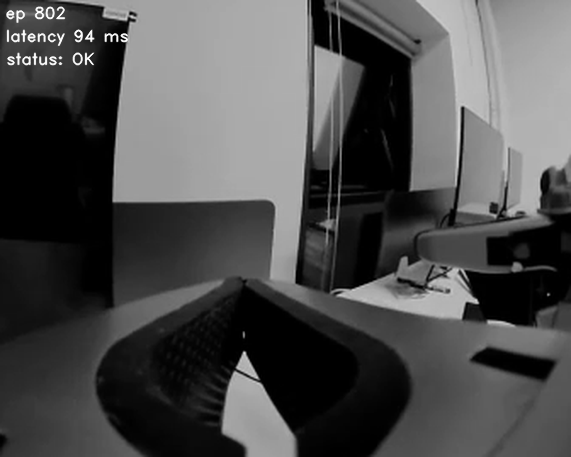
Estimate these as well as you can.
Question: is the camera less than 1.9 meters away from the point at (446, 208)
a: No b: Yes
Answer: b

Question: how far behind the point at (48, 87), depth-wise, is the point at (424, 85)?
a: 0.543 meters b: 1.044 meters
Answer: b

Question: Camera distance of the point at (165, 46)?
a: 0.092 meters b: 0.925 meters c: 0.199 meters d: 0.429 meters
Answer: d

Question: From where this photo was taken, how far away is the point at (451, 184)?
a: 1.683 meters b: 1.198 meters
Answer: b

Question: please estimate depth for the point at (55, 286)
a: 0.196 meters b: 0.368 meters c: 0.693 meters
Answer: a

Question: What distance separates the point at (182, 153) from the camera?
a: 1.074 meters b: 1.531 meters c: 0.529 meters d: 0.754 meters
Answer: c

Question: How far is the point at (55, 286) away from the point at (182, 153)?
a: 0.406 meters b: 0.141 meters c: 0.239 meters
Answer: a

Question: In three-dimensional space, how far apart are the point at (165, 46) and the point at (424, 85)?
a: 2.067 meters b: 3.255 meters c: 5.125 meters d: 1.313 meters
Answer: d

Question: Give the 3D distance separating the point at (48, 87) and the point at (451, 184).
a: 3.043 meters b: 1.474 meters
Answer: b

